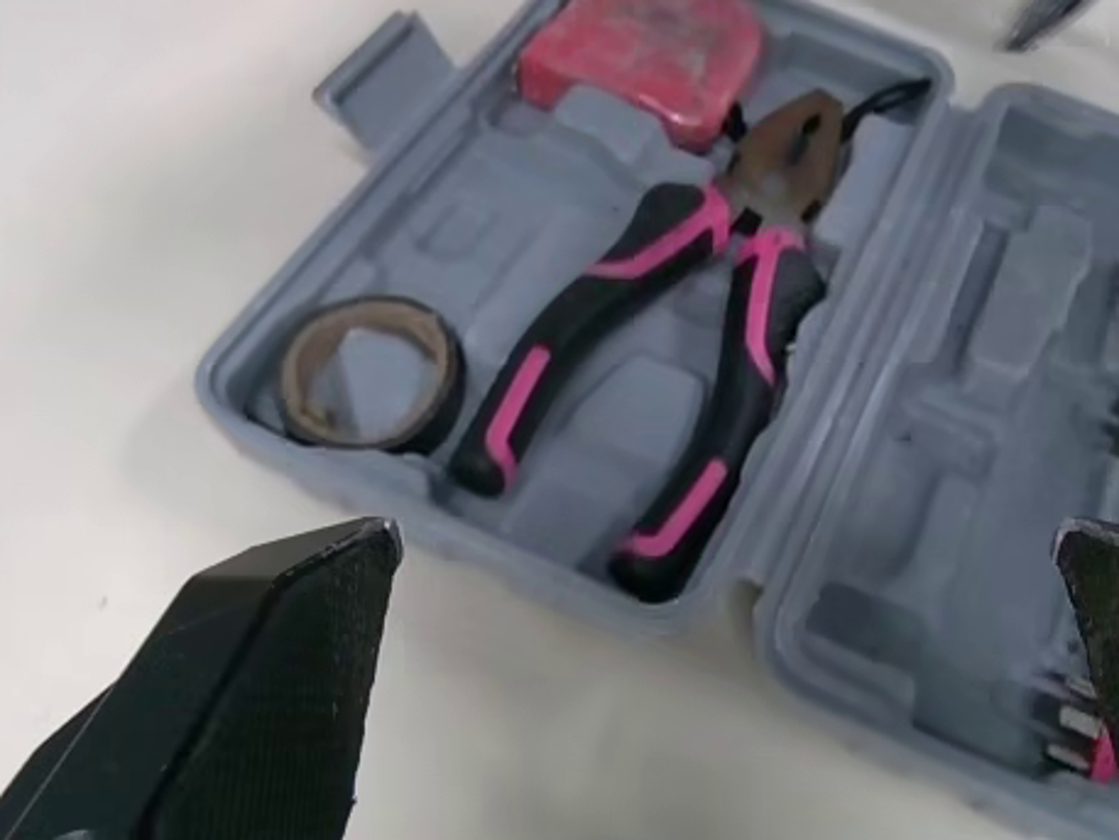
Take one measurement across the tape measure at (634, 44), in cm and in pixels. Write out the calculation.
Actual size ≈ 6.0 cm
Edge pixels: (547, 20), (750, 77)
Size in pixels = √((750 − 547)² + (77 − 20)²) = 211 px
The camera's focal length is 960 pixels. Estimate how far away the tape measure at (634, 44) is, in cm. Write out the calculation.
Depth = focal length × actual size / size in pixels = 960 × 6.0 / 211 = 27.3 cm
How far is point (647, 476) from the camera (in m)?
0.216
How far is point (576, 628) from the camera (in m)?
0.203
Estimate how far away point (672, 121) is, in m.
0.261
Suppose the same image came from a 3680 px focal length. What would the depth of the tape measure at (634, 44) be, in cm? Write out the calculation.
Depth = focal length × actual size / size in pixels = 3680 × 6.0 / 211 = 104.6 cm
